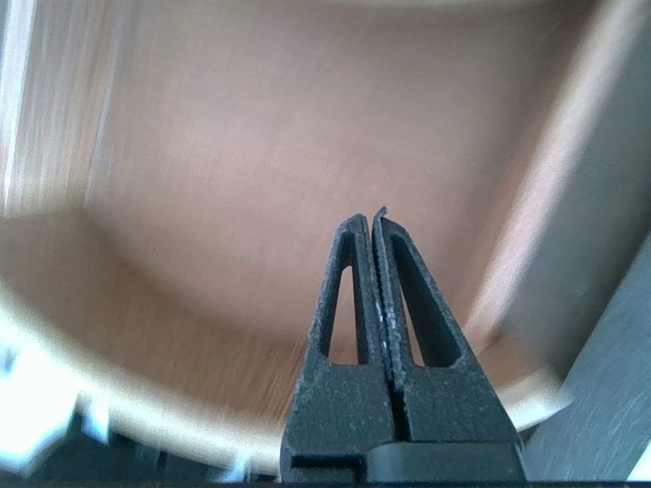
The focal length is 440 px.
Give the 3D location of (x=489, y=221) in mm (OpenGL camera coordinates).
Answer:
(96, 13, -256)

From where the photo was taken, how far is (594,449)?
532mm

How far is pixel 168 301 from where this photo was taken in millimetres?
286

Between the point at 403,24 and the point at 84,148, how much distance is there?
21.4cm

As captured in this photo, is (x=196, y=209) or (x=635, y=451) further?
(x=635, y=451)

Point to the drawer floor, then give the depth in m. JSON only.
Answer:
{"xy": [222, 169], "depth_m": 0.278}

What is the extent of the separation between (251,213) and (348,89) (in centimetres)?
9.7

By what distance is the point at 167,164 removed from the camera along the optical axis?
284 mm

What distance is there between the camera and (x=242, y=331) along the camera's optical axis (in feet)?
0.941

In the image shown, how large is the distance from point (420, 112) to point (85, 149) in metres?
0.215

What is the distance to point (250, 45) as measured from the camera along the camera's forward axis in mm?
260

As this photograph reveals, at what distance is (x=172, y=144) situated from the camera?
28.1cm

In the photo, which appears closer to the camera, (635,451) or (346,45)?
(346,45)

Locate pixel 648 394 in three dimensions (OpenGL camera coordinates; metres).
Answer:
(0.365, -0.170, -0.483)

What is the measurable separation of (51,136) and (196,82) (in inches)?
3.65

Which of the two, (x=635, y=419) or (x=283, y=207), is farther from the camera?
(x=635, y=419)

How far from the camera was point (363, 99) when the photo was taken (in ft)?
0.841

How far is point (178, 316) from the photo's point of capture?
0.277m
